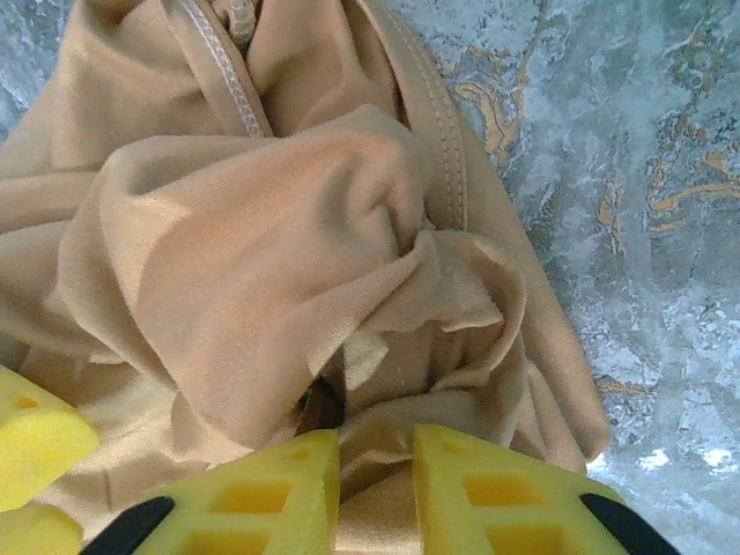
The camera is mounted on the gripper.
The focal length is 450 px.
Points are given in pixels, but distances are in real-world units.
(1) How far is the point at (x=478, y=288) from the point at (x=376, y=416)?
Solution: 35 mm.
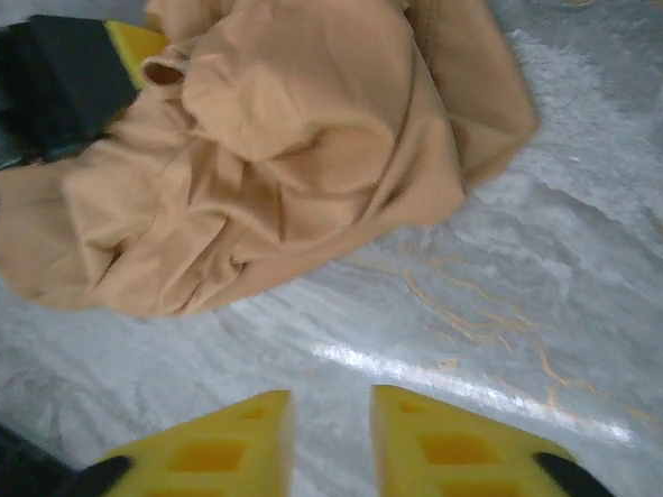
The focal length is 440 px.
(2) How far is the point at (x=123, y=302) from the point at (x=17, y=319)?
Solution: 215 mm.
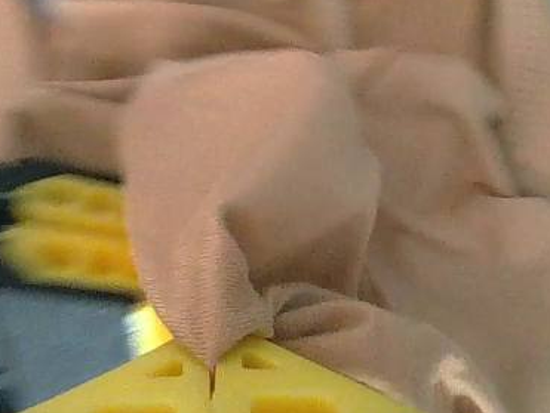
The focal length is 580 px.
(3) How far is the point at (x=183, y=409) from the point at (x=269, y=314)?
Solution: 28 mm.
